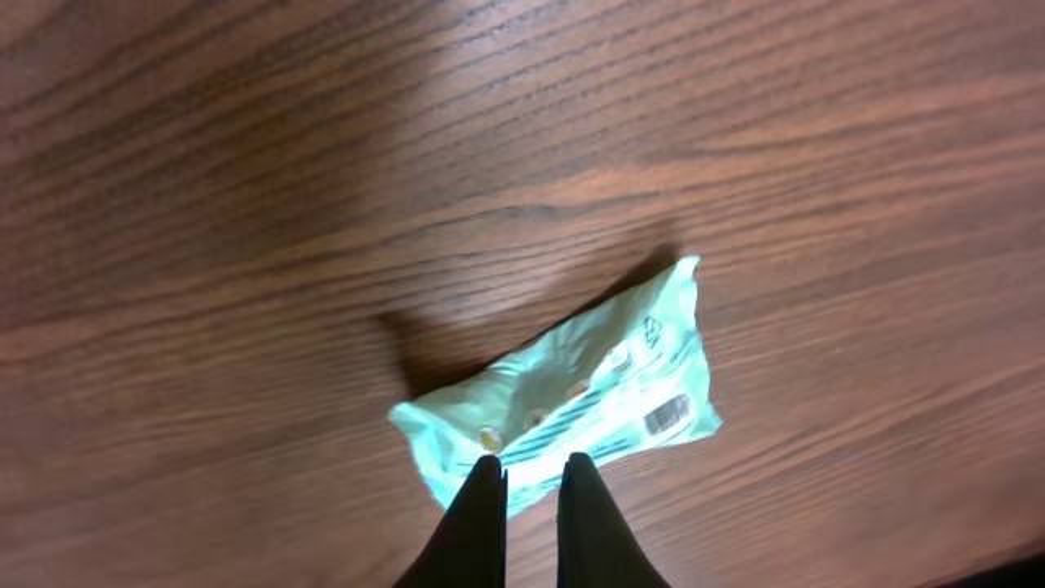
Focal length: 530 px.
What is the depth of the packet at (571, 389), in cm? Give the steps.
Actual size ≈ 5.6 cm
Edge pixels: (542, 335), (609, 461)
Apparent size = sqrt((609 - 542)^2 + (461 - 335)^2) = 143 px
Depth = focal length * actual size / apparent size = 530 * 5.6 / 143 = 20.8 cm
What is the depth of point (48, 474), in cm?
21.0
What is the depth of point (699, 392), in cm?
21.8
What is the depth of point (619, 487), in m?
0.272
